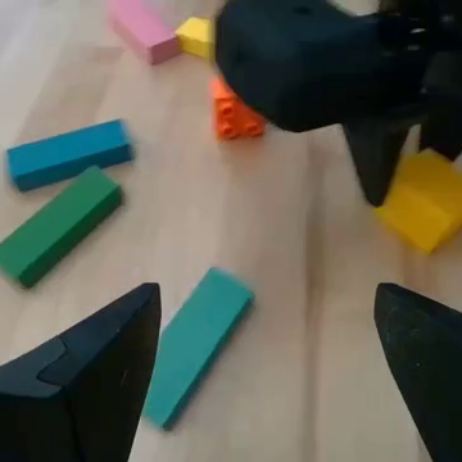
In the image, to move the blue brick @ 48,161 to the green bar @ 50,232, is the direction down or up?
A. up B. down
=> B. down
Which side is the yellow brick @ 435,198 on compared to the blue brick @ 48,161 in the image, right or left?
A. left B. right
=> B. right
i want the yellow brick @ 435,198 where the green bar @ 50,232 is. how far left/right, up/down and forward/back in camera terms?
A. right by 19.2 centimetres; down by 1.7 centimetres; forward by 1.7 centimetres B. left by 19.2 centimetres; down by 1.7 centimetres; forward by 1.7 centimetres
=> B. left by 19.2 centimetres; down by 1.7 centimetres; forward by 1.7 centimetres
